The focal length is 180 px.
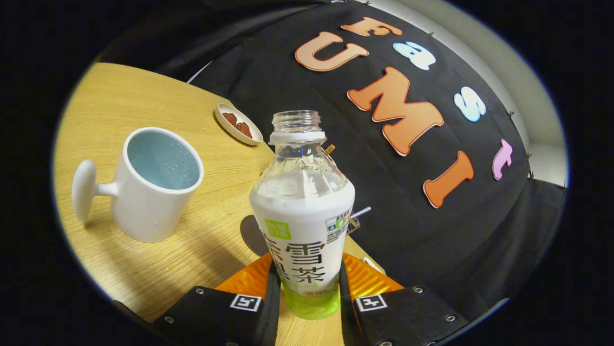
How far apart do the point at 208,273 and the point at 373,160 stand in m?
0.616

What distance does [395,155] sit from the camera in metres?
0.597

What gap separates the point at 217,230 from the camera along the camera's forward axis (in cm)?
19.9

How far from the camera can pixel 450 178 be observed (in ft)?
1.826

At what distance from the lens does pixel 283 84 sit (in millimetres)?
673

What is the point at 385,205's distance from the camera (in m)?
0.620

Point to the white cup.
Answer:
(154, 186)

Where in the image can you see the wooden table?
(122, 107)

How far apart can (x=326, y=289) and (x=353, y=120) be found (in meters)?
0.630

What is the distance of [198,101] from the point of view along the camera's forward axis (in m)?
0.405

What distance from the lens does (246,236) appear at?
230 mm

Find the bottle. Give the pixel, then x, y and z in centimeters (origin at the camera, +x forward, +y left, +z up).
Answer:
(302,216), at (7.2, 0.2, -2.0)

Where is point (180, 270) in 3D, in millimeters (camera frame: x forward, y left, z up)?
(117, 130, -112)

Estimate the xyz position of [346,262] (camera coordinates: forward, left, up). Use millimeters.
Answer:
(117, -30, -78)

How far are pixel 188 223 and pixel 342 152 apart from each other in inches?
21.97

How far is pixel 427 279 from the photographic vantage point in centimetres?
59.4

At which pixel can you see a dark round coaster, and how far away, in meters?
[253, 235], 0.243 meters

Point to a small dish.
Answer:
(238, 125)

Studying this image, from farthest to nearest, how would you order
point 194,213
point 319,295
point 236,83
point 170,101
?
point 236,83 > point 170,101 > point 194,213 > point 319,295

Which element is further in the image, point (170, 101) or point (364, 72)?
point (364, 72)

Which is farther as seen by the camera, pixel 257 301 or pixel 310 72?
pixel 310 72

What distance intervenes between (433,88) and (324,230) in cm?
85.7
